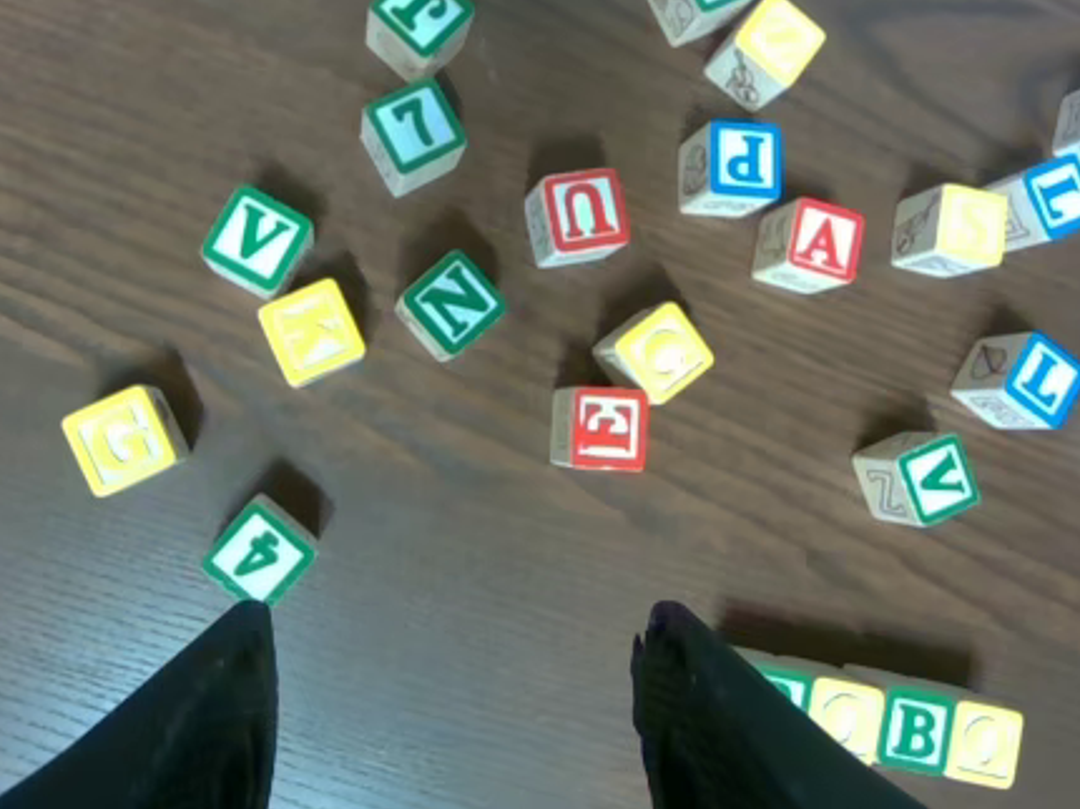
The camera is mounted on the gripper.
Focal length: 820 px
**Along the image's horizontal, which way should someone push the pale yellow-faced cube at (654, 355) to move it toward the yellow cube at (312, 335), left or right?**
Left

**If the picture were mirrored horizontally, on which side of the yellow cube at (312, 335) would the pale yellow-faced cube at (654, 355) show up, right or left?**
Left

